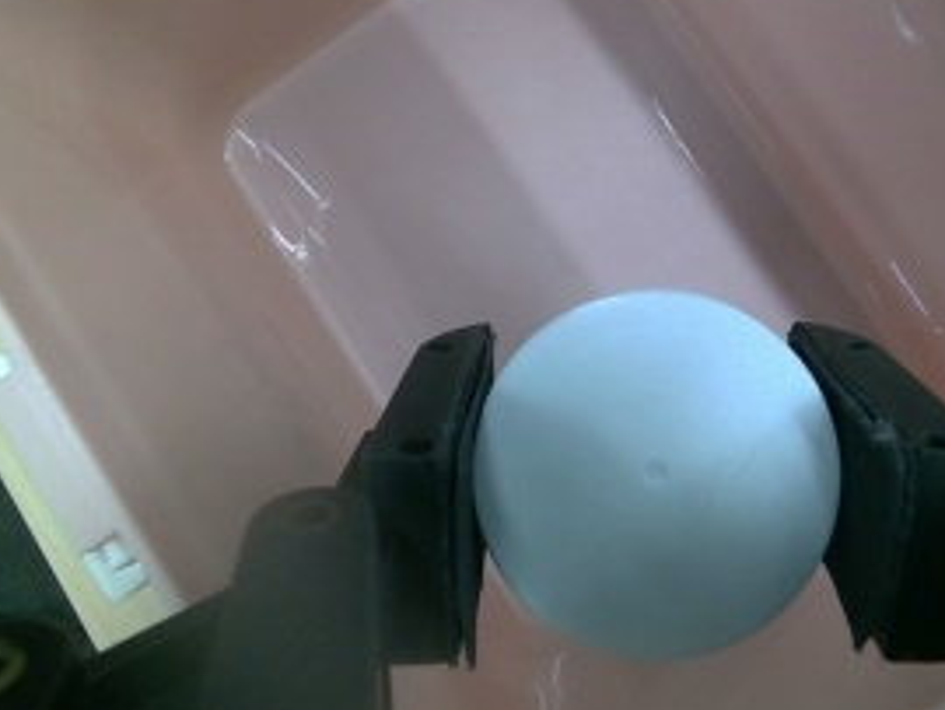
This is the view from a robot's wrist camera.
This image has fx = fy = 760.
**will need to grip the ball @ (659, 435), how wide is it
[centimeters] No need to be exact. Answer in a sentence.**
The width of the ball @ (659, 435) is 4 centimeters.

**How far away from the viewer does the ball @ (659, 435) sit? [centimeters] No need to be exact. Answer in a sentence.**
The ball @ (659, 435) lies at roughly 8 centimeters from the camera.

